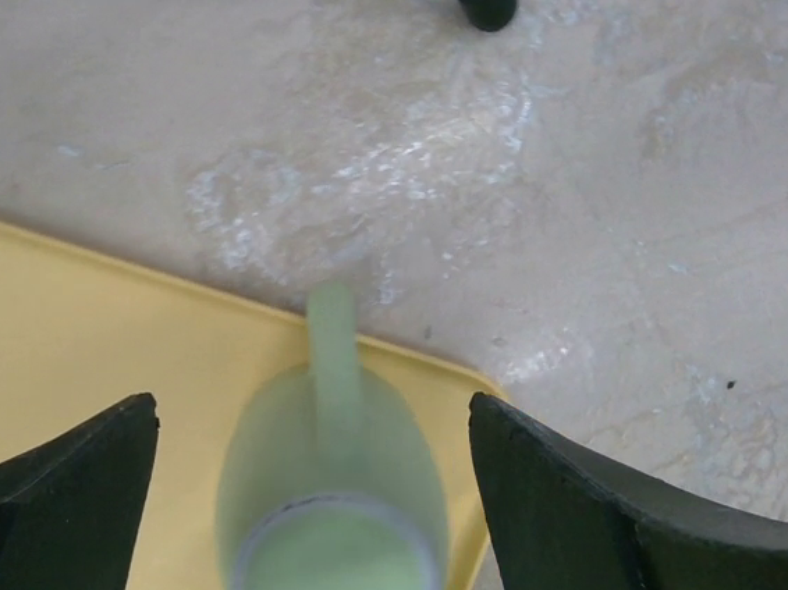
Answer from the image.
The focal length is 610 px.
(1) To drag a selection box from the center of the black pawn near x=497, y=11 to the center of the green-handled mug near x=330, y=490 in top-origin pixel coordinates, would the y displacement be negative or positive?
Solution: Positive.
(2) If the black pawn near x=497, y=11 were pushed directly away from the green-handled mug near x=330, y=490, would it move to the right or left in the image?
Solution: Right.
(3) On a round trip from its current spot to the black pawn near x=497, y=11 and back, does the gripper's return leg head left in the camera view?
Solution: Yes.
